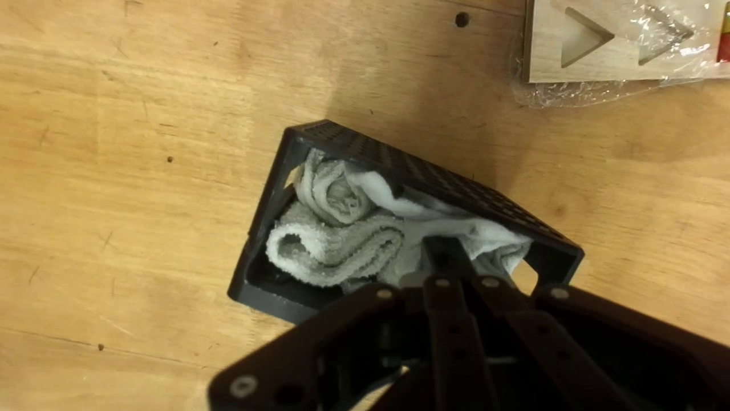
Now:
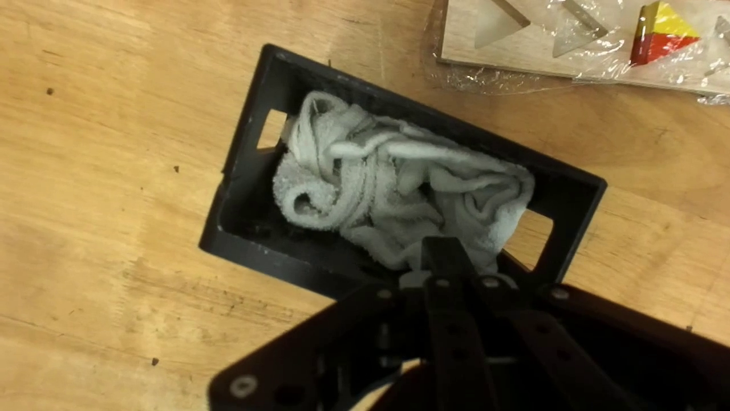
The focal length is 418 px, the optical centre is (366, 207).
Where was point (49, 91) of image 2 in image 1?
[169, 159]
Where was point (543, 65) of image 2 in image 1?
[630, 74]
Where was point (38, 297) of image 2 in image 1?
[180, 338]
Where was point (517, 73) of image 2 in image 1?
[601, 83]
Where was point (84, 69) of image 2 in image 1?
[197, 136]
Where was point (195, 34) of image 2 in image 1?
[292, 90]
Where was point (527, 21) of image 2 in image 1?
[611, 35]
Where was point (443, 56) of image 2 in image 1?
[531, 80]
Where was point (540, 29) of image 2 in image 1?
[624, 41]
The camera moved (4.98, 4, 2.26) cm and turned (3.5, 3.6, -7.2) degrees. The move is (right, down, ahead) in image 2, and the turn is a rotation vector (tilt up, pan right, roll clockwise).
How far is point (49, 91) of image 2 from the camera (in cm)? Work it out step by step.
Same point in image 1: (169, 159)
Lens distortion: small
With the camera's turn undone = (169, 159) rotated by (-3.5, -3.6, 7.2) degrees = (144, 157)
Parallax in x = 144 - 49 = 95 px
Pixels from centre = 144 - 366 = -222 px
Depth = (focal length * move right - pixels from centre * move ahead) / parallax = (418 * 4.98 - (-222) * 2.26) / 95 = (2081.64 - (-501.72)) / 95 = 2583.36 / 95 = 27.2 cm
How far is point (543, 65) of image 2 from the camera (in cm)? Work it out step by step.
Same point in image 1: (630, 74)
Lens distortion: small
With the camera's turn undone = (630, 74) rotated by (-3.5, -3.6, 7.2) degrees = (603, 136)
Parallax in y = 136 - 65 = 71 px
Pixels from centre = 136 - 207 = -71 px
Depth = (focal length * move down - pixels from centre * move ahead) / parallax = (418 * 4 - (-71) * 2.26) / 71 = (1672 - (-160.46)) / 71 = 1832.46 / 71 = 25.8 cm
